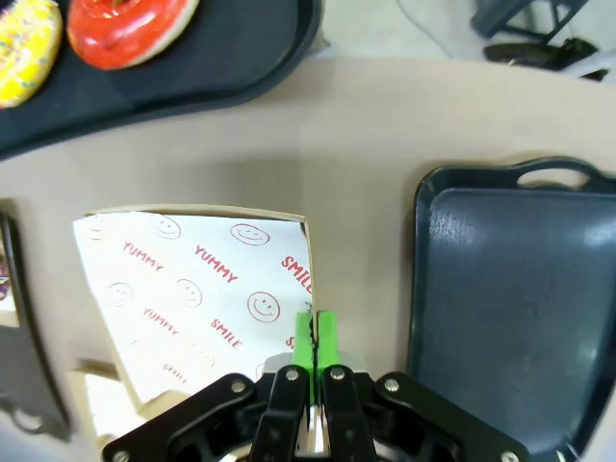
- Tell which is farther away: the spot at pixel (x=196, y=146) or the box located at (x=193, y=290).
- The spot at pixel (x=196, y=146)
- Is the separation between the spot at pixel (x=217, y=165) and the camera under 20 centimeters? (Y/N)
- N
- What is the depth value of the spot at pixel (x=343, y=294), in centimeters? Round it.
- 32 centimeters
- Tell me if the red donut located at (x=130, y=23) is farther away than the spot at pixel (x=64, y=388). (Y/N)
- N
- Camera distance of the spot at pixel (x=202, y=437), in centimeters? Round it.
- 8 centimeters
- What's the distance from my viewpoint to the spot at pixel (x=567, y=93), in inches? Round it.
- 10 inches
